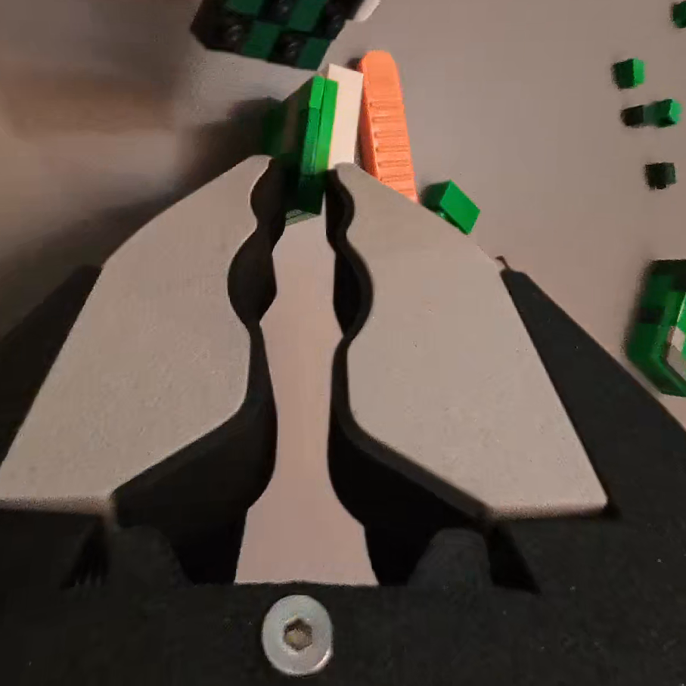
Input: Does the gap between the lens and the surface at (x=182, y=284) exceed 40 mm?
Output: yes
Input: Does the gap between the lens and the surface at (x=77, y=40) exceed 200 mm?
Output: no
Input: Does the gap between the lens and the surface at (x=637, y=131) exceed 400 mm?
Output: no
Input: Does the gap between the lens and the dark green plate at (x=269, y=18) exceed 190 mm?
Output: no
Input: Does the gap between the lens and the surface at (x=541, y=481) exceed 42 mm?
Output: yes
Input: Does the gap between the lens and the surface at (x=47, y=10) exceed 90 mm?
Output: yes
Input: How much distance lies between the surface at (x=77, y=40) and the surface at (x=653, y=439), point to point?
Output: roughly 136 mm
